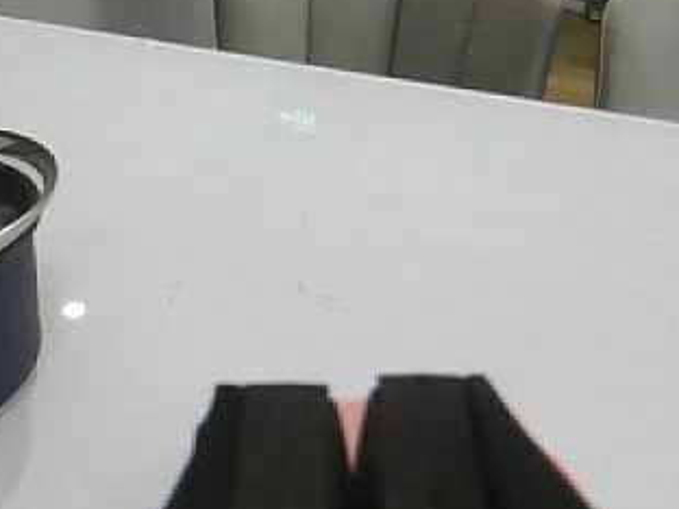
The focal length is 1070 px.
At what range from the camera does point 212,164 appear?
2.589 feet

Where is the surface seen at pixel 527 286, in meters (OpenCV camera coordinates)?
(0.112, 0.018, 0.644)

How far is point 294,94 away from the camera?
36.45 inches

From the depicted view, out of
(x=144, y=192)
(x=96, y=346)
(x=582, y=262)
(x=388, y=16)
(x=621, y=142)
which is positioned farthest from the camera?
(x=388, y=16)

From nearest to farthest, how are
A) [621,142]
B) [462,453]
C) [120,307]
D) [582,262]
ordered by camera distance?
[462,453], [120,307], [582,262], [621,142]

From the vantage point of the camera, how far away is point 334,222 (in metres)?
0.713

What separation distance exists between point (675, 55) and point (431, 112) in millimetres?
485

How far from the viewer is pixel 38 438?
501mm

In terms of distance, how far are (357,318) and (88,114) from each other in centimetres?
37.2

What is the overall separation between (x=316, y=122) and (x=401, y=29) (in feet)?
2.095

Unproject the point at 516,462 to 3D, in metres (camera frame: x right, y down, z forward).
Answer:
(0.018, 0.021, 0.113)

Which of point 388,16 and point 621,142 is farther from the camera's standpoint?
point 388,16

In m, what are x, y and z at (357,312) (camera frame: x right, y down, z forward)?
(0.010, 0.033, 0.613)

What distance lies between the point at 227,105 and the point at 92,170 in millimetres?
165

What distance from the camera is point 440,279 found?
25.56 inches

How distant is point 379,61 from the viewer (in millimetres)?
1485

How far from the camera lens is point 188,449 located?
1.618 ft

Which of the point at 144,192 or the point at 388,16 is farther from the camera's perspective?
the point at 388,16

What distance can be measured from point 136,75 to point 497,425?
0.881 m

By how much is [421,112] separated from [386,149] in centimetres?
8.9

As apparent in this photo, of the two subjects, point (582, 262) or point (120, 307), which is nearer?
point (120, 307)

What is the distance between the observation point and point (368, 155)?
2.673 feet

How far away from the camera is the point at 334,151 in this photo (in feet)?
2.695
